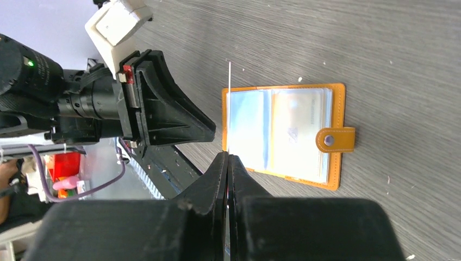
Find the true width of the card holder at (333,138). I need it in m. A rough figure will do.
0.10
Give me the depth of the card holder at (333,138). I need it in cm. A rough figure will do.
20
